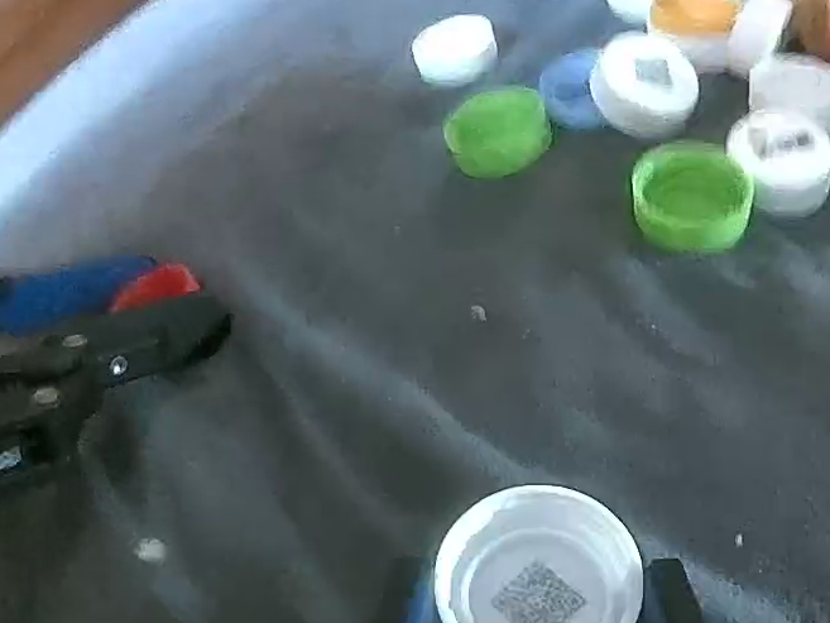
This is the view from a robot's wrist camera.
Taking the top-left corner as the origin, which would have the maximum y pixel coordinate, the round green plastic bottle cap located at (x=495, y=135) or the white cap located at (x=538, y=569)? the white cap
Which would a lidar pulse from the camera bounce back from sooner: the white cap located at (x=538, y=569) or the round green plastic bottle cap located at (x=495, y=135)? the white cap
If the photo were read like a map with north at the top, which of the white cap located at (x=538, y=569) or the round green plastic bottle cap located at (x=495, y=135) would be further north? the round green plastic bottle cap
